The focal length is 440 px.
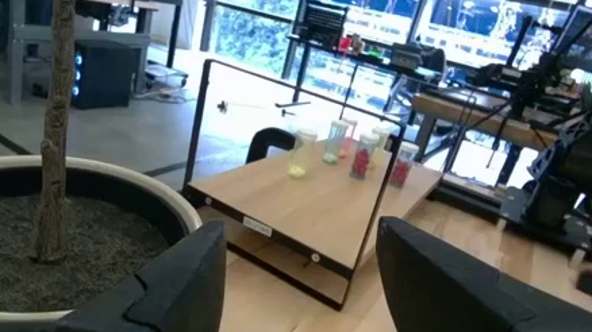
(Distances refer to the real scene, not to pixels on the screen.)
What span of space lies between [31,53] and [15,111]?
574mm

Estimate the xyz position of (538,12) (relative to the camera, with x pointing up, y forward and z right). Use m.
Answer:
(1.309, 3.867, 2.058)

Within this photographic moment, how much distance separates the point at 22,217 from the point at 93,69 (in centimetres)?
324.1

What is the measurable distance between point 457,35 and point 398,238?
14.275ft

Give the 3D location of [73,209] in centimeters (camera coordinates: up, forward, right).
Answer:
(-2.2, 21.4, -11.3)

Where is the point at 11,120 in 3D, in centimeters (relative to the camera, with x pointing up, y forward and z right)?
(28.5, 260.3, -179.3)

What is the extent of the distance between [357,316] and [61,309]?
290 mm

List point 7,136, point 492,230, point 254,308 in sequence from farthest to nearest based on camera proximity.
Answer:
point 7,136
point 492,230
point 254,308

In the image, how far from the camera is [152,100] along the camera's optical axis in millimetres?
3674

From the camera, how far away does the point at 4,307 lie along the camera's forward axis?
0.152 m

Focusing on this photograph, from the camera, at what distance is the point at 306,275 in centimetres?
42.2

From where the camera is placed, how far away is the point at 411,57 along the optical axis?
360.2 centimetres

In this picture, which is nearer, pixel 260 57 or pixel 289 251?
pixel 289 251

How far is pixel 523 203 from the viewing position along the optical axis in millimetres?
800

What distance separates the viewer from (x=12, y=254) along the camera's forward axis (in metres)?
0.176

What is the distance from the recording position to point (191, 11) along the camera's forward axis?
468.0 cm

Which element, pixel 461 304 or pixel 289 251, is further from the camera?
pixel 289 251

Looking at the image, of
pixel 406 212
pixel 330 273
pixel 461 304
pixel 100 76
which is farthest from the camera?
pixel 100 76

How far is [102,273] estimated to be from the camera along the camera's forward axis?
0.185 metres

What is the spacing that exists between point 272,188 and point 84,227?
30.2 centimetres

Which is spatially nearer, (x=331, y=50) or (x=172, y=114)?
(x=172, y=114)

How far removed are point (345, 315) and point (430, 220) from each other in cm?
32.8

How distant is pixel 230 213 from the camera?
431 millimetres
